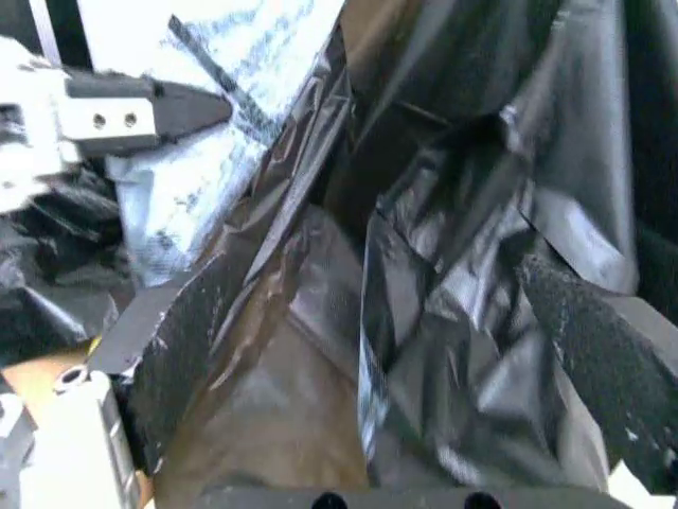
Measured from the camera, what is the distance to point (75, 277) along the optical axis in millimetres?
610

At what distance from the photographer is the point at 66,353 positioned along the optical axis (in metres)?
0.572

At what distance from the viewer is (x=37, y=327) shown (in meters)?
0.560

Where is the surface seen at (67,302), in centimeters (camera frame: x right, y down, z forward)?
(-44.8, 6.0, 57.2)

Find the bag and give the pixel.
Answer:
(446, 319)

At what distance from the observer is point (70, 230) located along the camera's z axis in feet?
2.213

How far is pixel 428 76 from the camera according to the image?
0.874 feet

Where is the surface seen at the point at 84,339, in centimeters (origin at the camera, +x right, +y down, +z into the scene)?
(-40.8, 10.3, 55.6)

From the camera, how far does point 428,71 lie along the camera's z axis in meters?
0.264

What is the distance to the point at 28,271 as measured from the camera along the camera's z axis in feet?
1.903

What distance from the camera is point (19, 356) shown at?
0.564 metres
